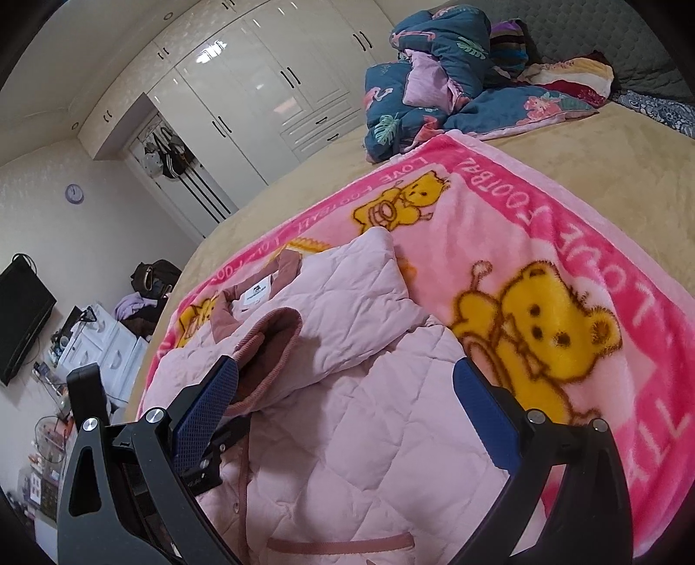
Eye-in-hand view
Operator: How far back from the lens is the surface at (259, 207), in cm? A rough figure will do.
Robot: Maybe 129 cm.
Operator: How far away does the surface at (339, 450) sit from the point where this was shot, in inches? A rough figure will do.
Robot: 8 in or so.
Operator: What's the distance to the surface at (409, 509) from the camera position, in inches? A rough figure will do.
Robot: Around 5 in.
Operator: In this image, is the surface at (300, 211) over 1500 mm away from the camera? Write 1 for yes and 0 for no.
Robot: 0
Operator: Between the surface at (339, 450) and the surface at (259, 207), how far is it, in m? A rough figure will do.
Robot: Straight line: 1.29 m.
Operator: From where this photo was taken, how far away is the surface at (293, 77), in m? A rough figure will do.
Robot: 1.91 m, roughly.
